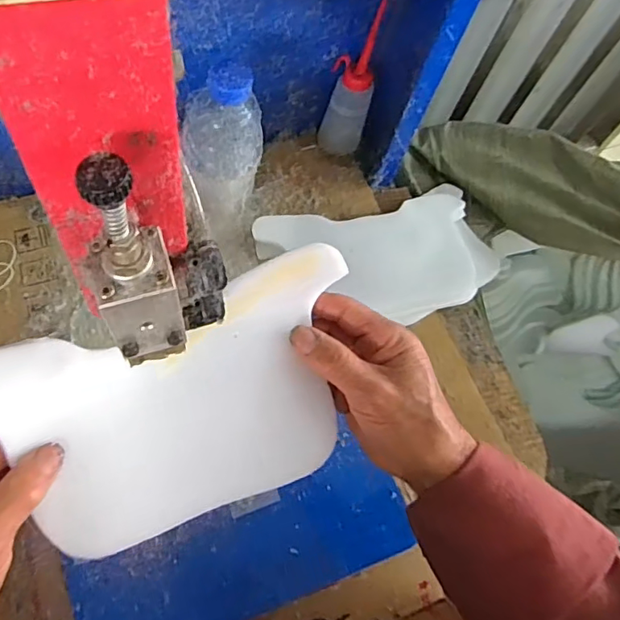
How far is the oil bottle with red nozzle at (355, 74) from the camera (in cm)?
61.0
